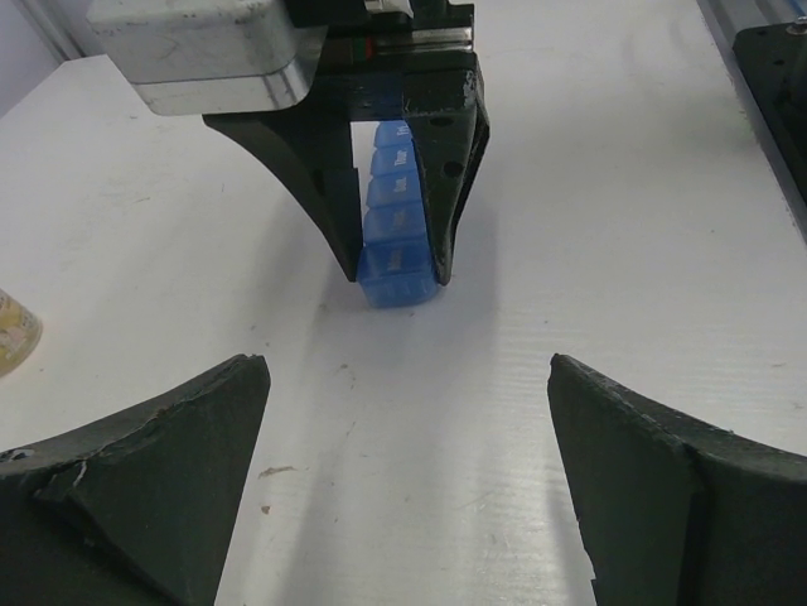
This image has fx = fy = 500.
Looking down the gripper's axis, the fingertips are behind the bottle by 9.0 cm.
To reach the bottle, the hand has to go left.
